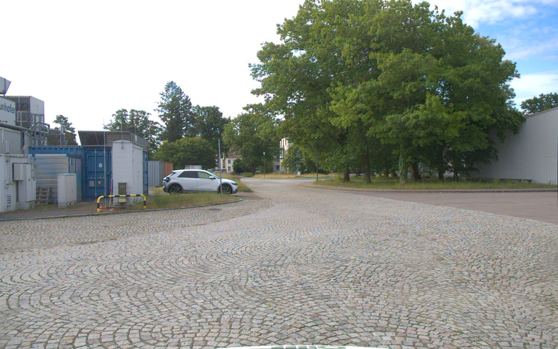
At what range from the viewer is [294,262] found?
791cm

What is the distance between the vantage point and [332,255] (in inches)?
336

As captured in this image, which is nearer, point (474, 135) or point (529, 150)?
point (474, 135)

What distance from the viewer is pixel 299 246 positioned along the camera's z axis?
9.53 meters

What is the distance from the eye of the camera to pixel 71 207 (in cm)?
1949

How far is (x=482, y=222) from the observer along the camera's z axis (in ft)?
42.9

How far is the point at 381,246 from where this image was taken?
955 cm

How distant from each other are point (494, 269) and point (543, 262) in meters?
1.17

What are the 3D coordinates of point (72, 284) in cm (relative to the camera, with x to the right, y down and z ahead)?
(-290, 147, 645)

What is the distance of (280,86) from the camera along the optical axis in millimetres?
40019

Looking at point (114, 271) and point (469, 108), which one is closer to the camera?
point (114, 271)

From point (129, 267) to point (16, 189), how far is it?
515 inches

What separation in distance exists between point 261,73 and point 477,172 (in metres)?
22.8

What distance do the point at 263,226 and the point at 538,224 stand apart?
7.45 metres

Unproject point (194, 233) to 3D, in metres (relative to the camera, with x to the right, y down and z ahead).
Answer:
(-2.28, 1.51, 11.98)

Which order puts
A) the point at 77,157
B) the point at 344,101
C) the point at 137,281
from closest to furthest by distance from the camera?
1. the point at 137,281
2. the point at 77,157
3. the point at 344,101

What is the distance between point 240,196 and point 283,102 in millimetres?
13726

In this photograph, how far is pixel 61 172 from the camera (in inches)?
824

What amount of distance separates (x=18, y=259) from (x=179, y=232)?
15.3 ft

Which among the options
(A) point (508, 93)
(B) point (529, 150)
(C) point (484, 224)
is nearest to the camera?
(C) point (484, 224)

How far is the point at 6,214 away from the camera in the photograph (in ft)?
55.3

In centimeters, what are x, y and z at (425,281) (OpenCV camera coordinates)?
(207, 153, 685)

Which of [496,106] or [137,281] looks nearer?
[137,281]
